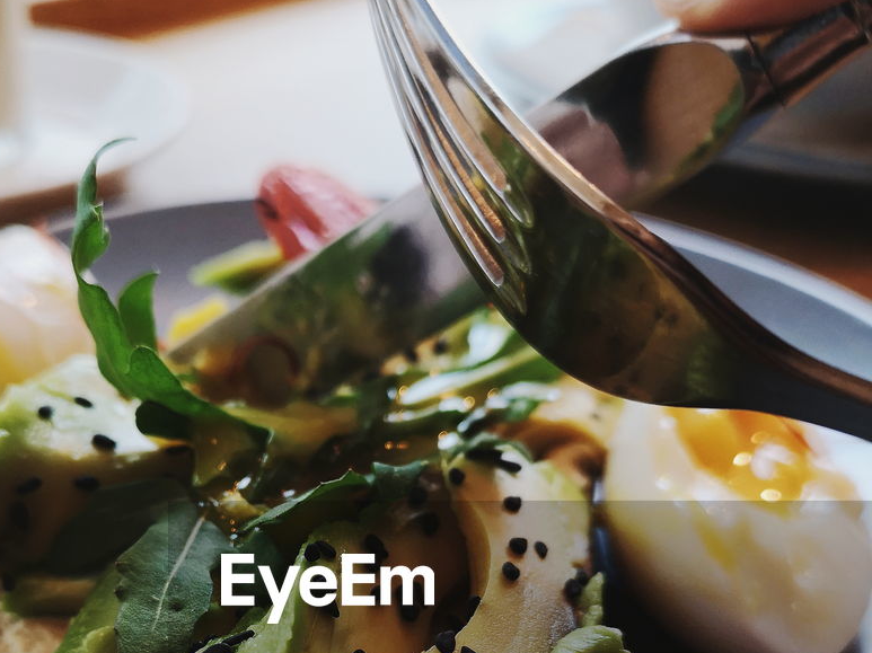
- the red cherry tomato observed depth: 35.7 cm
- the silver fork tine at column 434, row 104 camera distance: 25.2 cm
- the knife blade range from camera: 31.6 cm
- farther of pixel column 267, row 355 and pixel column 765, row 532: Pixel column 267, row 355
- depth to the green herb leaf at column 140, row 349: 27.0 cm
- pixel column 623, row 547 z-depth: 29.3 cm
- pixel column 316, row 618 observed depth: 24.6 cm
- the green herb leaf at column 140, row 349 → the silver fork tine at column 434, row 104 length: 5.7 cm
